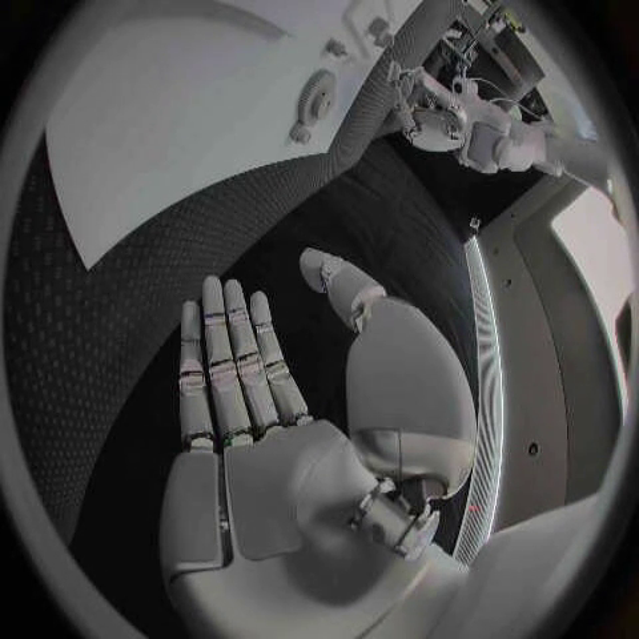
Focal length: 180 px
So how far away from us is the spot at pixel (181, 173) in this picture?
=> 0.093m
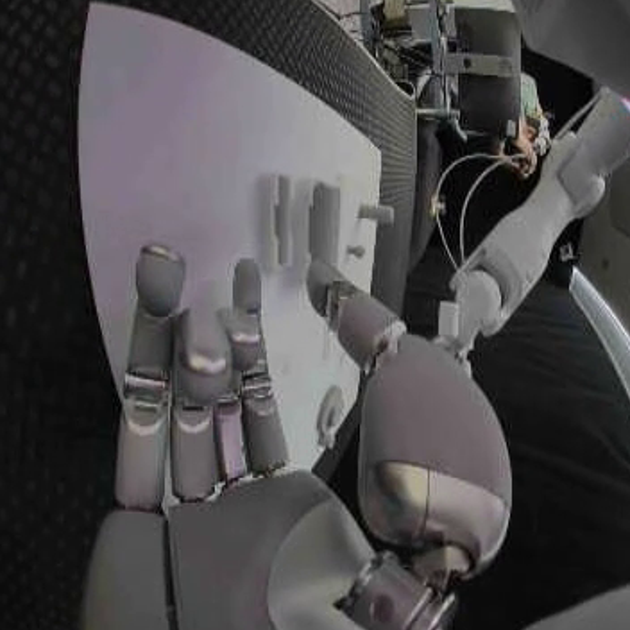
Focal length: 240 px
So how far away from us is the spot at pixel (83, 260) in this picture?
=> 0.074m
